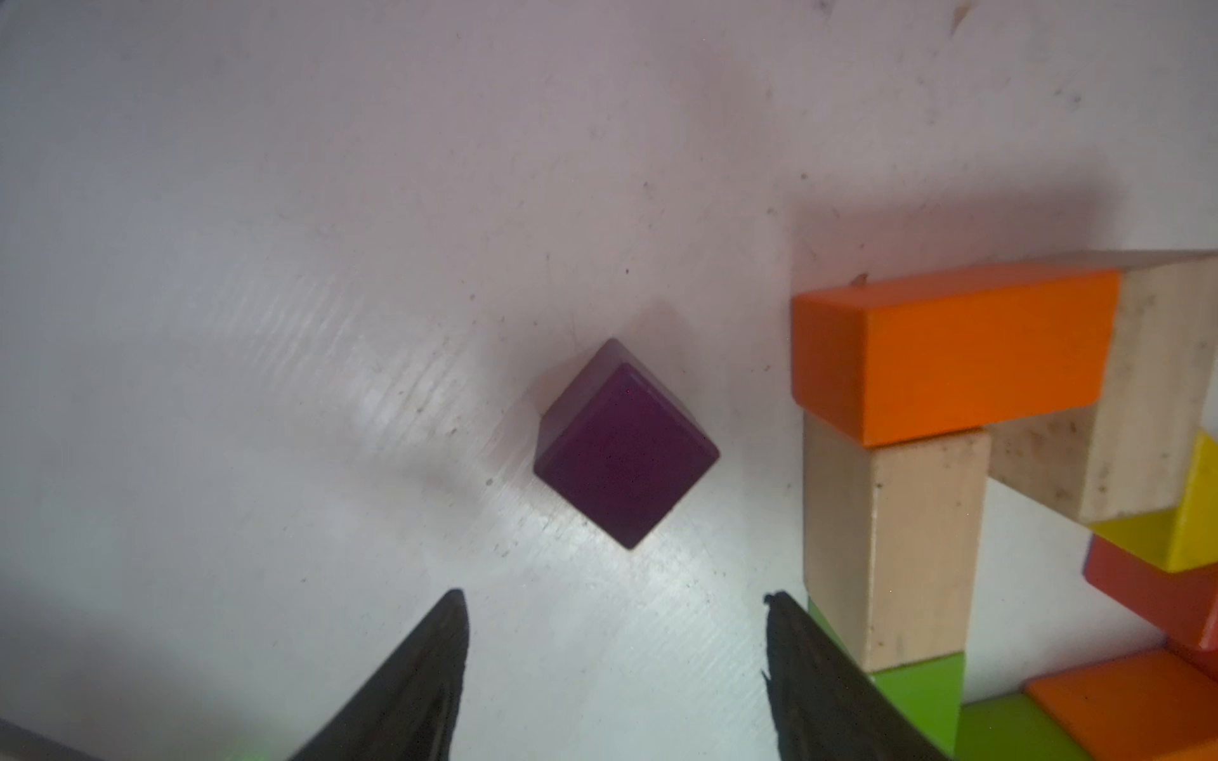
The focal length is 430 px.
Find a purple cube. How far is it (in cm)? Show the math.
Position in the image: (623, 448)
Endpoints: (568, 501), (668, 392)
Size in pixels = √((668 − 568)² + (501 − 392)²) = 148 px
Physical size ≈ 3.0 cm
Depth = focal length × physical size ÷ size in pixels = 430 × 3.0 ÷ 148 = 8.7 cm
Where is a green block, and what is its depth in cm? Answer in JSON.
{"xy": [1008, 730], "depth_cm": 15.0}
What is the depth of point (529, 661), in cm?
13.3
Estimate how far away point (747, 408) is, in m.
0.120
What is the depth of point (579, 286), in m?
0.107
